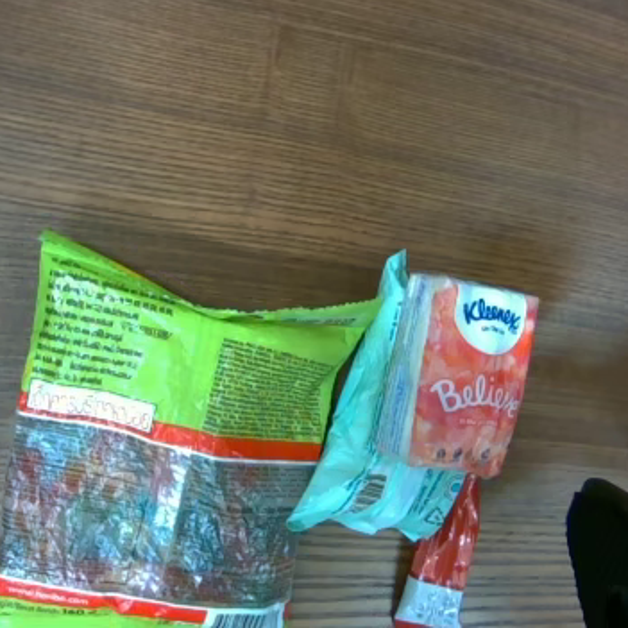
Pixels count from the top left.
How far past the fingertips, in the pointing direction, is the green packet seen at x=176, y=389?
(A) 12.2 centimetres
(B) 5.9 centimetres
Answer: (A)
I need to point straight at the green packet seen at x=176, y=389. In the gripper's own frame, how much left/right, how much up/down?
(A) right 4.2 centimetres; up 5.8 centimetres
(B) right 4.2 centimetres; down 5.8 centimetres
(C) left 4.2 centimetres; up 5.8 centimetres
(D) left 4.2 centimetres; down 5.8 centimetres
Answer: (D)
